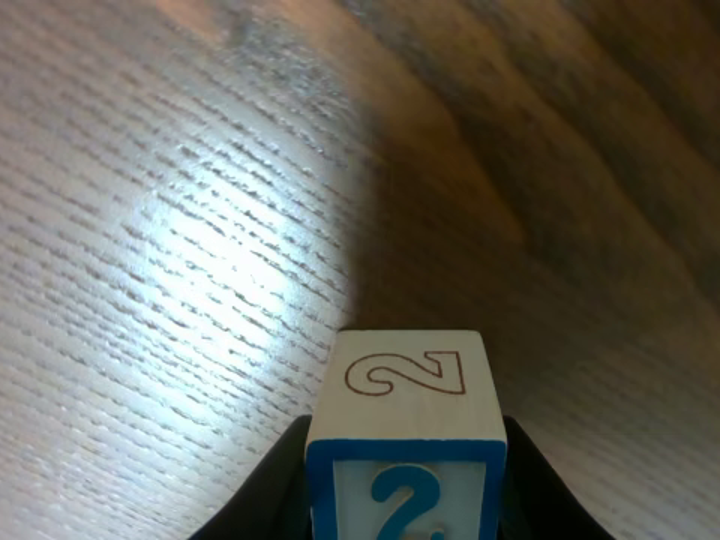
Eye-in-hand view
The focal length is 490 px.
> Range to the spot at pixel x=612, y=291?
(a) 0.052 meters
(b) 0.088 meters
(b)
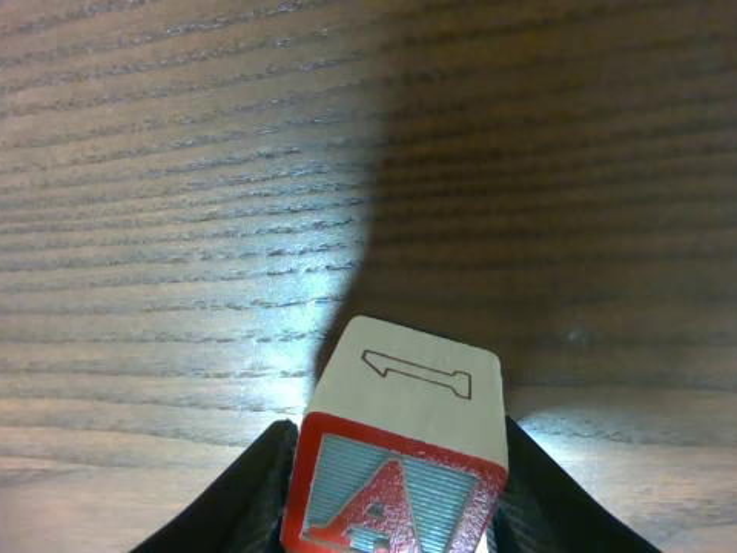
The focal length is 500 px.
> Range to the spot at pixel x=74, y=461?
(a) 0.133 meters
(b) 0.392 meters
(c) 0.228 meters
(a)
